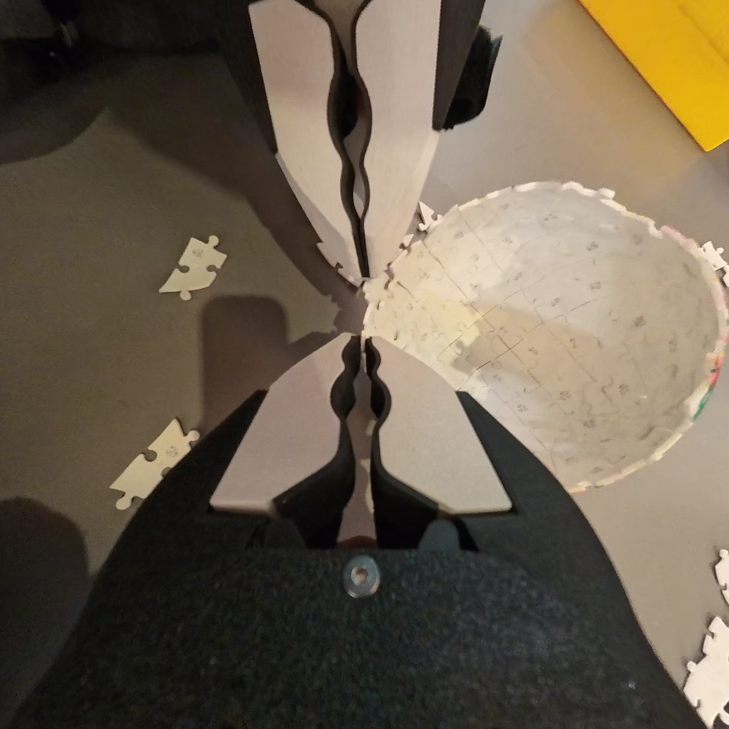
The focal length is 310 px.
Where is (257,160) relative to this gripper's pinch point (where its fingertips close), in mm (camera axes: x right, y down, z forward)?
(-76, -134, 73)

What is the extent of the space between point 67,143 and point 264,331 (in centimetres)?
16.8

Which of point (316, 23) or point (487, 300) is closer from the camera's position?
point (316, 23)

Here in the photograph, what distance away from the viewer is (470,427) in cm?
8.2

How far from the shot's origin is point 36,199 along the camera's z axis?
0.176m

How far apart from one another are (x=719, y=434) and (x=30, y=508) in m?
0.458

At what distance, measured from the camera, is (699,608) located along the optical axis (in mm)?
206

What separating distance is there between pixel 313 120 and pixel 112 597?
139mm

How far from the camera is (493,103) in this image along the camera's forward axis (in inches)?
11.39

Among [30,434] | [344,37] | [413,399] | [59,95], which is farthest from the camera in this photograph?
[59,95]

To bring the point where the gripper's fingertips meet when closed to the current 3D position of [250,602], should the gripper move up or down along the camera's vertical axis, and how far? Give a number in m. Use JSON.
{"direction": "down", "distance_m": 0.046}

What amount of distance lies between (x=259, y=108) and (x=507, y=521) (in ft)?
0.484

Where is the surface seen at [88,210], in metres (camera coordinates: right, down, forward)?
(-0.164, -0.092, 0.182)

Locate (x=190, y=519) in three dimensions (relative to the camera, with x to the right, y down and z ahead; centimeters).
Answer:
(-3.4, 3.1, 6.0)

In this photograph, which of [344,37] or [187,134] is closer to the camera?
[344,37]

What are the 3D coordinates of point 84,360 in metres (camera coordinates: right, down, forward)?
(-0.149, -0.002, 0.162)

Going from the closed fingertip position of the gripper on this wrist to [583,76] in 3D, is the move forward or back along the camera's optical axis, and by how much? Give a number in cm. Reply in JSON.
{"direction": "forward", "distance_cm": 19.0}

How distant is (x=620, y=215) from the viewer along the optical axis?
0.386 ft

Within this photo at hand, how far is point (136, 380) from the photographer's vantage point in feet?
0.544

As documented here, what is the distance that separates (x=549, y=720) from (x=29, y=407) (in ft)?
0.728

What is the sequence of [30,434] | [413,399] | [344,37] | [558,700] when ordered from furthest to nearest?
[30,434]
[344,37]
[413,399]
[558,700]

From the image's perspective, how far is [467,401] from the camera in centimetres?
9.1

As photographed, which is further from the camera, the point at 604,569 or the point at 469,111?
the point at 469,111

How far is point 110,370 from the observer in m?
0.164

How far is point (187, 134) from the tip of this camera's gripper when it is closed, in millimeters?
201

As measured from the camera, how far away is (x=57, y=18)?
183 mm

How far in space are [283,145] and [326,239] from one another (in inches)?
1.37
